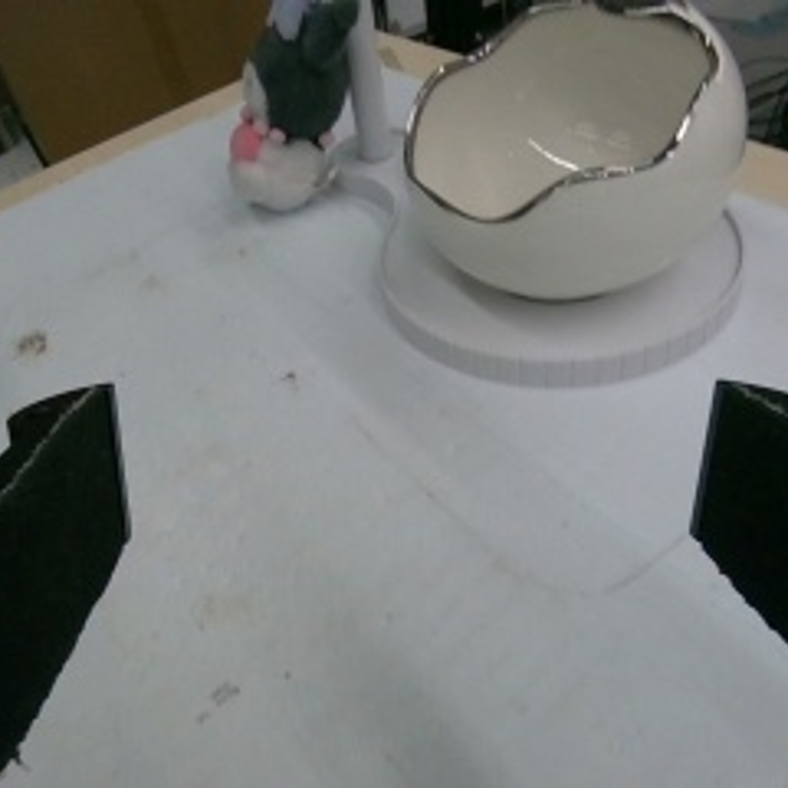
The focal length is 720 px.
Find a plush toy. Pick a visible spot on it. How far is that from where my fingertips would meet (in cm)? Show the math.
Where the fingertips would meet: at (390, 434), depth: about 11.2 cm
Plush toy: at (297, 60), depth: about 36.9 cm
Forward = object depth - fingertip depth = 36.9 - 11.2 = 25.7 cm
Right of the fingertips: about -2.8 cm
Down from the fingertips: about -17.9 cm
Total distance = sqrt(forward^2 + right^2 + down^2) = sqrt(25.7^2 + (-2.8)^2 + (-17.9)^2) = 31.4 cm
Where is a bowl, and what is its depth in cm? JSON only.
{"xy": [572, 146], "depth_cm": 33.4}
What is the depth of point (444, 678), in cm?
21.8
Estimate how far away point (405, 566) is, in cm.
24.8
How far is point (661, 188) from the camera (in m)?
0.247
